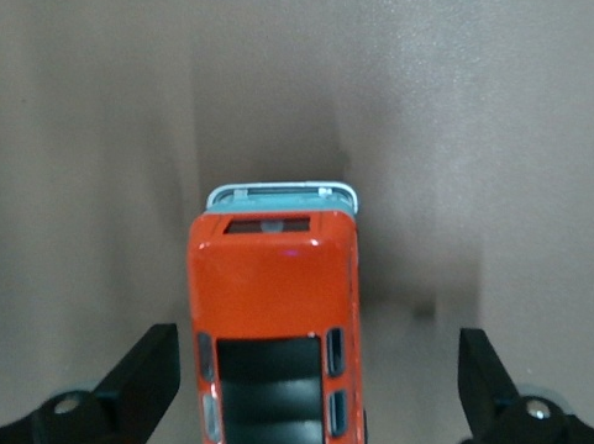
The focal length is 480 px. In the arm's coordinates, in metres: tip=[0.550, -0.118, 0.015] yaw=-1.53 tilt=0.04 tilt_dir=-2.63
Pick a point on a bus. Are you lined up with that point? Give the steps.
Bus: at (279, 342)
Spot straight below the gripper: (323, 339)
Error right in the image ≈ -0.009 m
Error up in the image ≈ 0.020 m
Image right, in the arm's axes = (cos(yaw), sin(yaw)) = (cos(-1.53), sin(-1.53)) = (0.041, -0.999)
Image up, in the arm's axes = (-sin(yaw), cos(yaw)) = (0.999, 0.041)
Move = error right · image right + error up · image up = -0.009 · (0.041, -0.999) + 0.020 · (0.999, 0.041) = (0.020, 0.010) m
Target = tip + move = (0.550, -0.118) + (0.020, 0.010) = (0.570, -0.108) m
Distance to move = √(0.020² + 0.010²) = 0.022 m
Lined up (within 0.02 m)? 0.022 ≥ 0.02, so no
